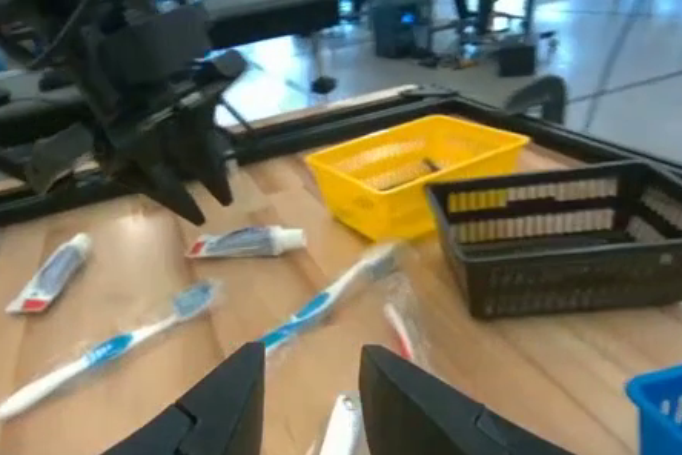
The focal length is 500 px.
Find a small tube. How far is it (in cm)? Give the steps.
Location: (269, 240)
Edge pixels: (193, 243), (304, 240)
Size in pixels = √((304 - 193)² + (243 - 240)²) = 111 px
Real size ≈ 9.9 cm
Depth = focal length · real size / size in pixels = 500 · 9.9 / 111 = 44.6 cm
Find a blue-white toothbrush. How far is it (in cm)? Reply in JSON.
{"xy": [194, 298], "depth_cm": 36.3}
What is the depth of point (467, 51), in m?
4.495
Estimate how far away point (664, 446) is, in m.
0.174
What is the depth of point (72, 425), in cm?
29.0
